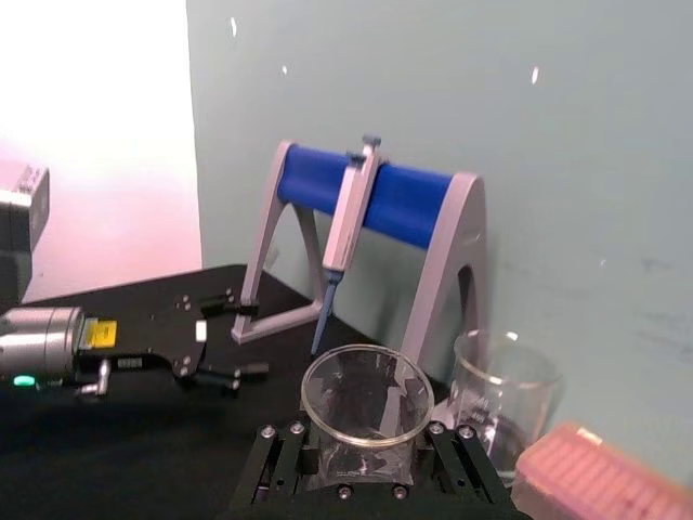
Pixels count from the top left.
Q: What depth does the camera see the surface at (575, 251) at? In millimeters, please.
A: around 387 millimeters
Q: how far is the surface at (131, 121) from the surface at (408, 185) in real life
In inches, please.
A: around 31.3 inches
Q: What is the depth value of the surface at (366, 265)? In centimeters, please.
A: around 62.0 centimeters
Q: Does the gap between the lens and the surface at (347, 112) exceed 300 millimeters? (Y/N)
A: Y
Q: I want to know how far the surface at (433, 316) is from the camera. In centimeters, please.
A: around 37.4 centimeters
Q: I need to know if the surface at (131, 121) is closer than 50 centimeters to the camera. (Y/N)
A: N
